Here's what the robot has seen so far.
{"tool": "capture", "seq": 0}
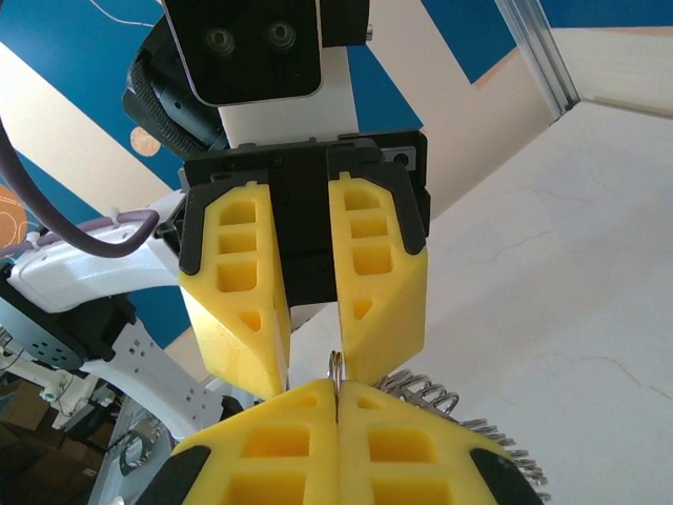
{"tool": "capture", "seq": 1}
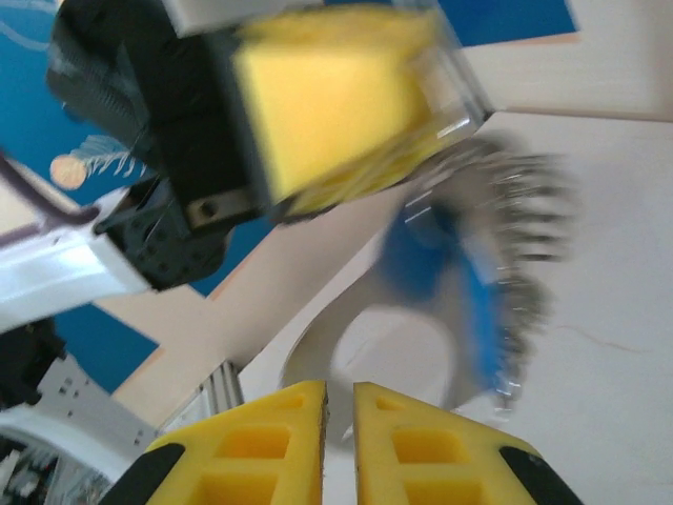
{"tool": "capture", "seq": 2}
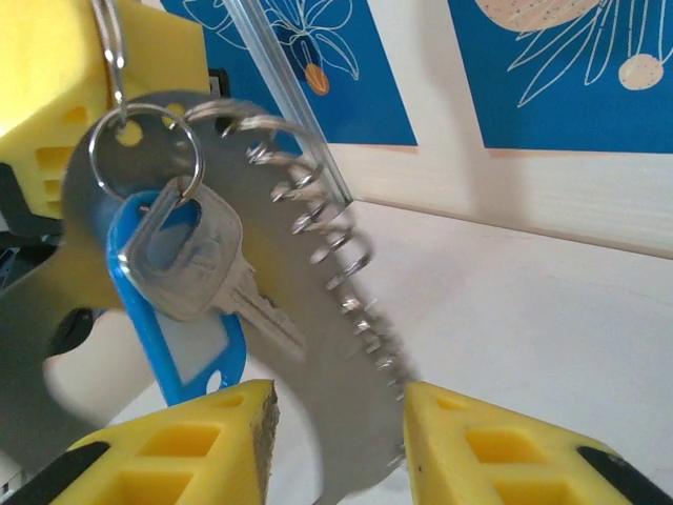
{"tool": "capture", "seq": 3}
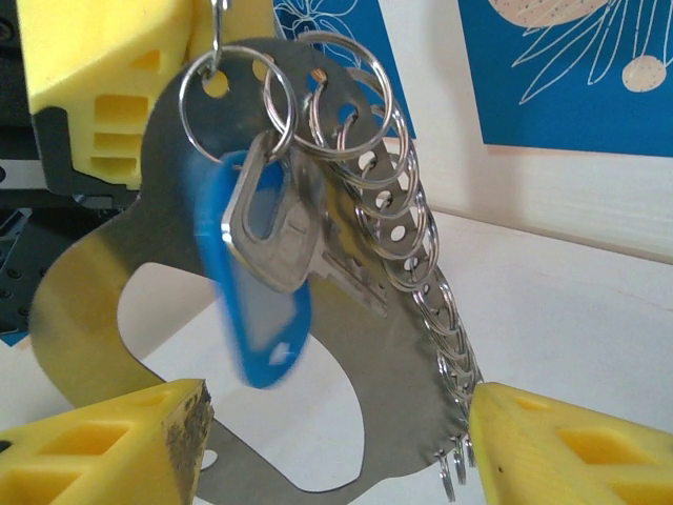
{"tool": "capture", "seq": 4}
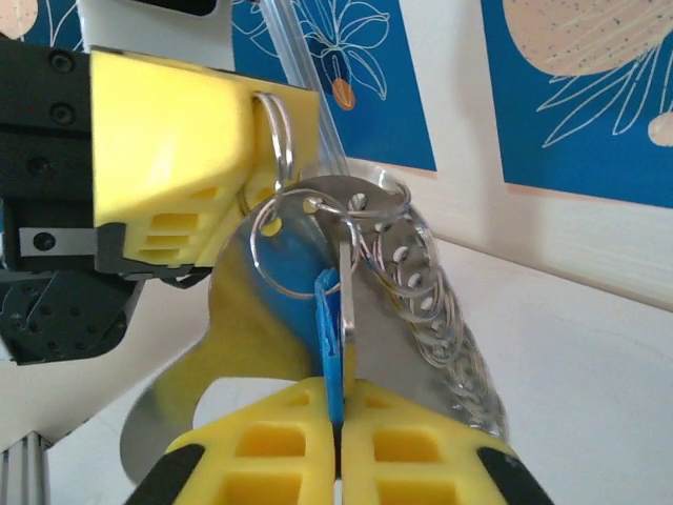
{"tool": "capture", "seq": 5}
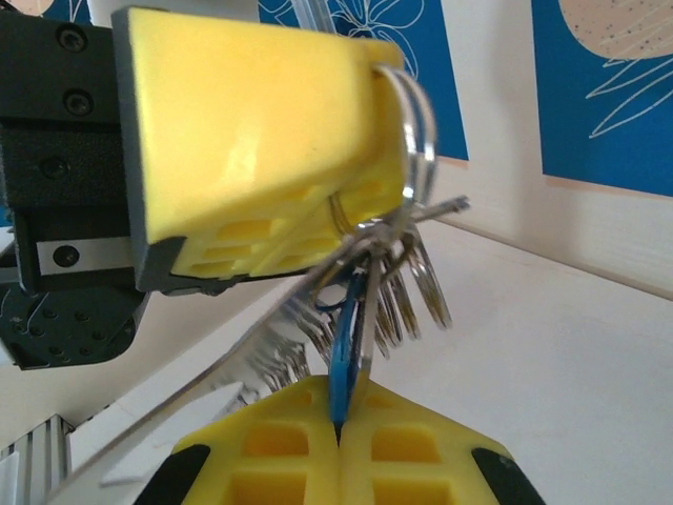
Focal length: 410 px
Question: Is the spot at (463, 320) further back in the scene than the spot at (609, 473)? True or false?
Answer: True.

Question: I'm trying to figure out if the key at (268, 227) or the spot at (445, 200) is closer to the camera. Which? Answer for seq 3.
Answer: The key at (268, 227).

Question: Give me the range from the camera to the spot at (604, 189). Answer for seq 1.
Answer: ~20.1 in.

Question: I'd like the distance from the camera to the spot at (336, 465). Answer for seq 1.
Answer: ~19.9 in.

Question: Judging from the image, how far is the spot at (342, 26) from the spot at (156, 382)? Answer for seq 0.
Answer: ~18.6 in.

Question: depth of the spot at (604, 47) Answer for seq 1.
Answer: ~20.6 in.

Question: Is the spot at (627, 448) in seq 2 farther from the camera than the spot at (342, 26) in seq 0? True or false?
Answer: True.

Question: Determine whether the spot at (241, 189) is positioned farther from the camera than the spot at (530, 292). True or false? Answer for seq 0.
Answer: False.

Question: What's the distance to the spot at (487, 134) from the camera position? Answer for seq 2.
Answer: ~22.1 in.

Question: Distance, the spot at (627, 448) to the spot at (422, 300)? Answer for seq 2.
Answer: ~11.3 in.

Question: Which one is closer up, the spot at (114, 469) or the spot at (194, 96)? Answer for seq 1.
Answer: The spot at (194, 96).

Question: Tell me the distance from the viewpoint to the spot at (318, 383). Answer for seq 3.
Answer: ~20.8 in.

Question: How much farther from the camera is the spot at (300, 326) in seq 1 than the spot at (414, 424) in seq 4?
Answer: 26.7 in.

